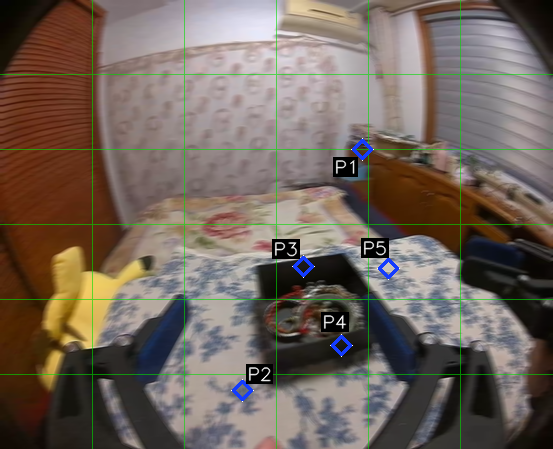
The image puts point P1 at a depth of 186.9 cm.
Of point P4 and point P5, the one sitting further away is point P5.
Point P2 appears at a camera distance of 18.1 cm.
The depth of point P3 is 29.0 cm.
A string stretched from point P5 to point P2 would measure 31.1 cm.
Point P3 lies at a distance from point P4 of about 12.4 cm.
